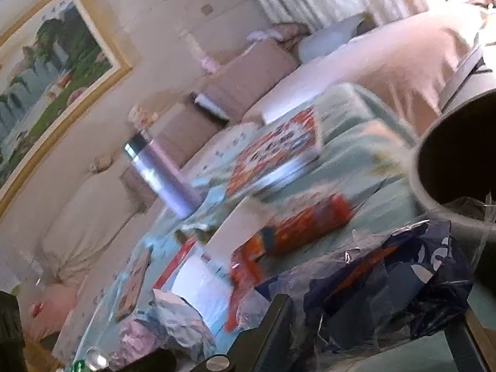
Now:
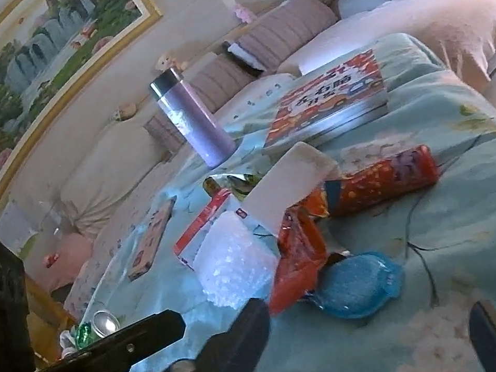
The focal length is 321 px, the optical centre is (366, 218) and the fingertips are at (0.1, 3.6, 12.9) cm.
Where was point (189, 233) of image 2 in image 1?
[164, 276]
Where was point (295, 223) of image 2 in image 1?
[241, 263]
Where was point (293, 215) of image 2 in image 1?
[238, 257]
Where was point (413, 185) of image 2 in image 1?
[329, 226]
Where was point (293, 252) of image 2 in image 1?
[241, 285]
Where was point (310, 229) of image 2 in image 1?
[252, 267]
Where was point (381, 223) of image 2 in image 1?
[308, 257]
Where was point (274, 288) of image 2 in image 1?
[228, 314]
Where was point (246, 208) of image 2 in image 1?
[209, 252]
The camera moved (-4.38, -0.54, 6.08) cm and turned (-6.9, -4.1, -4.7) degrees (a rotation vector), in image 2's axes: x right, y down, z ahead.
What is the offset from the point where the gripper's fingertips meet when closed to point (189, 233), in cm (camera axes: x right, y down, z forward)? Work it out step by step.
In image 1: (164, 276)
Lens distortion: too large to triangulate
Estimated depth ≈ 28.0 cm
Right of the camera ≈ -17.4 cm
Down from the camera ≈ 1.5 cm
From the fingertips = (right, down, depth) - fingertips = (-17.4, 1.5, 28.0) - (0.1, 3.6, 12.9) = (-17.5, -2.1, 15.1) cm
Would closing now pinch that exact spot? no
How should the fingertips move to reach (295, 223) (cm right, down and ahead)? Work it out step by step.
In image 1: (241, 263)
Lens distortion: too large to triangulate
Estimated depth ≈ 20.0 cm
Right of the camera = (x - centre x) × depth / focal length = (295 - 366) × 20.0 / 321 = -4.4 cm
Down from the camera = (y - centre y) × depth / focal length = (223 - 218) × 20.0 / 321 = 0.3 cm
From the fingertips = (right, down, depth) - fingertips = (-4.4, 0.3, 20.0) - (0.1, 3.6, 12.9) = (-4.5, -3.3, 7.1) cm
Would closing now pinch that exact spot? no
